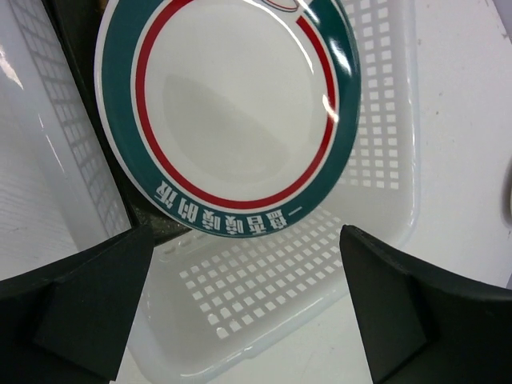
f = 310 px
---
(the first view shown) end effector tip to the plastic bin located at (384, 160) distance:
181 millimetres
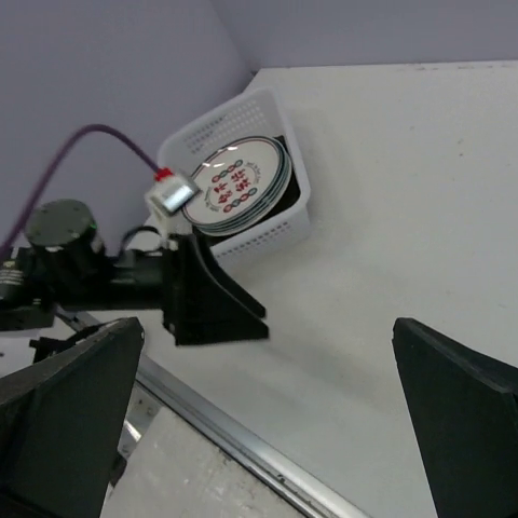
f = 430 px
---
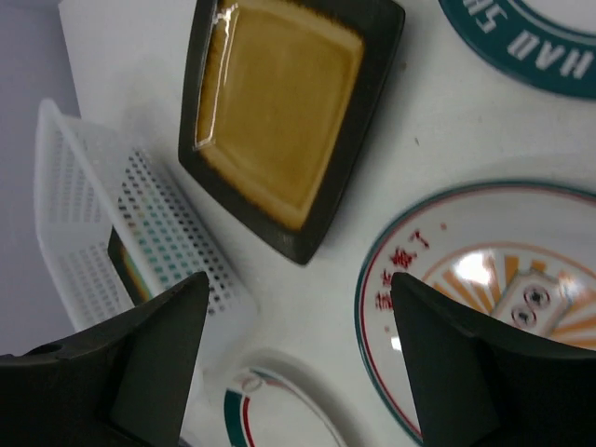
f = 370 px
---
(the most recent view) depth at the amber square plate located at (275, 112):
303 millimetres
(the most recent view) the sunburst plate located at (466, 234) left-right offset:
102 millimetres right
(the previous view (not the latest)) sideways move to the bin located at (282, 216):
21 millimetres right
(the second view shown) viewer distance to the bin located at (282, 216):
585 millimetres
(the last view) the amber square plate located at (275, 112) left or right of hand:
left
